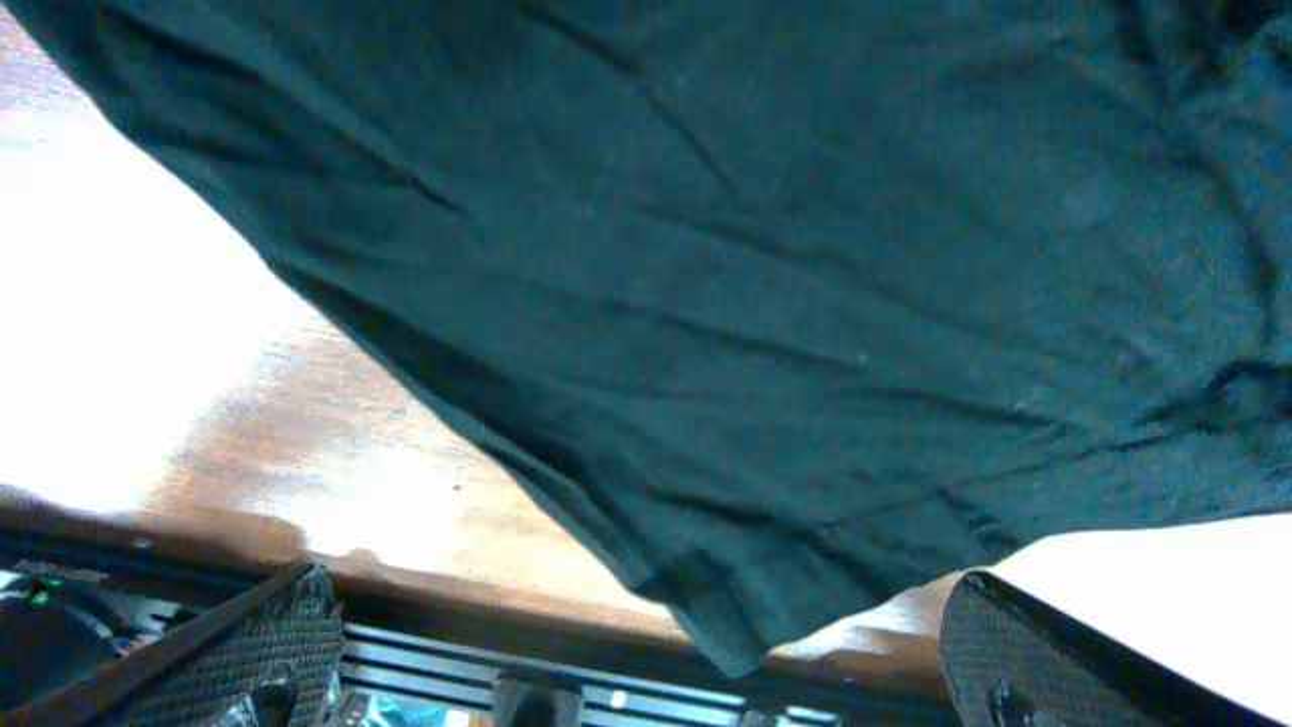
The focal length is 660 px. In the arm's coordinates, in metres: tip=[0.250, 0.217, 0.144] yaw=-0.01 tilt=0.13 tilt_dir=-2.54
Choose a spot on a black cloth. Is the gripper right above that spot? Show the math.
Black cloth: at (818, 269)
Going straight down, the gripper lands at: (690, 250)
Offset right in the picture ≈ 0.044 m
Offset up in the picture ≈ -0.006 m
Picture right, in the arm's axes = (cos(yaw), sin(yaw)) = (cos(-0.01), sin(-0.01)) = (1.000, -0.010)
Picture up, in the arm's axes = (-sin(yaw), cos(yaw)) = (0.010, 1.000)
Move = offset right * picture right + offset up * picture up = 0.044 * (1.000, -0.010) + (-0.006) * (0.010, 1.000) = (0.044, -0.006) m
Target = tip + move = (0.250, 0.217) + (0.044, -0.006) = (0.294, 0.211) m
Length of the move = sqrt(0.044^2 + (-0.006)^2) = 0.044 m
Lined up (within 0.02 m)? 0.044 >= 0.02, so no
